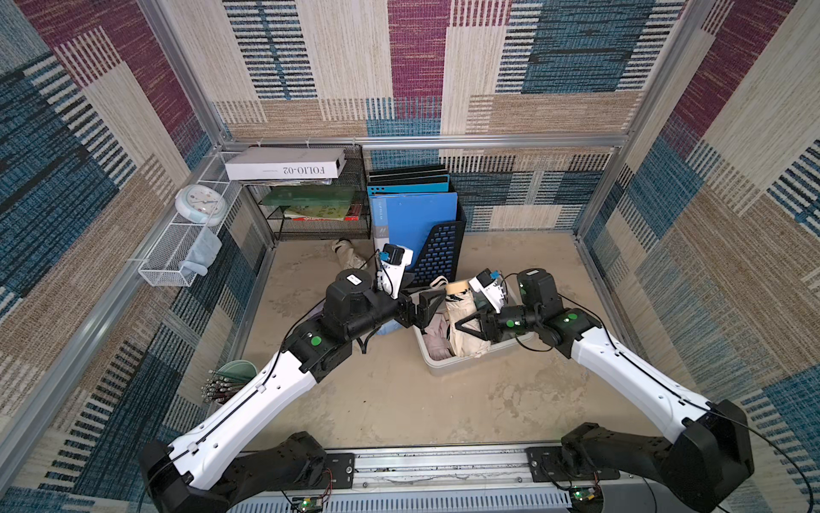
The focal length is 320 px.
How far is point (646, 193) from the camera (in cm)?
91.8
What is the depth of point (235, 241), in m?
1.03
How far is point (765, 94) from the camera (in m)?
0.60
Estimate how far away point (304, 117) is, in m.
0.91
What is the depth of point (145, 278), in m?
0.65
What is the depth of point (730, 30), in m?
0.67
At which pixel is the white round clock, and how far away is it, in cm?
(204, 205), 76.6 cm
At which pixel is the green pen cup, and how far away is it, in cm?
(232, 370), 77.6 cm
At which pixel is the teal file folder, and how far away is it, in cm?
(439, 183), 96.3 cm
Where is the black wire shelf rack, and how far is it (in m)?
(338, 208), 1.040 m
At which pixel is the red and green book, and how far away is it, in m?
(352, 213), 1.039 m
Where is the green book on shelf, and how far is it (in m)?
(285, 196), 0.994 m
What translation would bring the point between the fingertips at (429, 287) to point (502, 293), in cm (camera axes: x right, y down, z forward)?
15.8, 1.5, 3.0
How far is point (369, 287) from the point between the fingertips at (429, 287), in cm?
19.8
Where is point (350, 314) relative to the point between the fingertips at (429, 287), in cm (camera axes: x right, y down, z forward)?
-13.0, 3.3, -15.6
